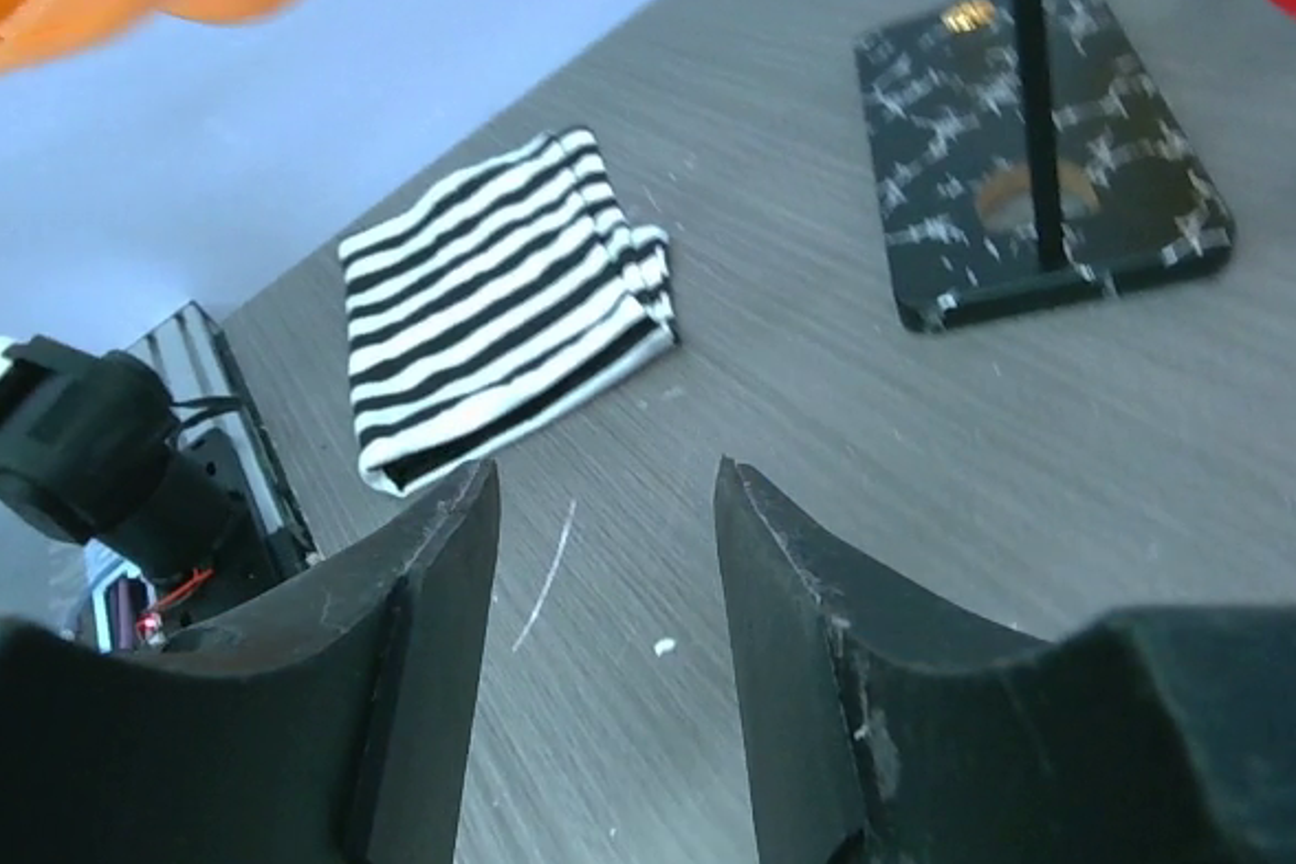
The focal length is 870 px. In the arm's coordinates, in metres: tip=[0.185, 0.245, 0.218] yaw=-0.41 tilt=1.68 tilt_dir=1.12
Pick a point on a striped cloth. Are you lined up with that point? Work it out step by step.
Striped cloth: at (509, 295)
Going straight down, the gripper lands at: (856, 848)
Error right in the image ≈ -0.150 m
Error up in the image ≈ 0.336 m
Image right, in the arm's axes = (cos(yaw), sin(yaw)) = (cos(-0.41), sin(-0.41)) = (0.917, -0.399)
Image up, in the arm's axes = (-sin(yaw), cos(yaw)) = (0.399, 0.917)
Move = error right × image right + error up × image up = -0.150 × (0.917, -0.399) + 0.336 × (0.399, 0.917) = (-0.003, 0.368) m
New position = tip + move = (0.185, 0.245) + (-0.003, 0.368) = (0.182, 0.613) m
Distance to move = √((-0.003)² + 0.368²) = 0.368 m
Lined up (within 0.02 m)? 0.368 ≥ 0.02, so no
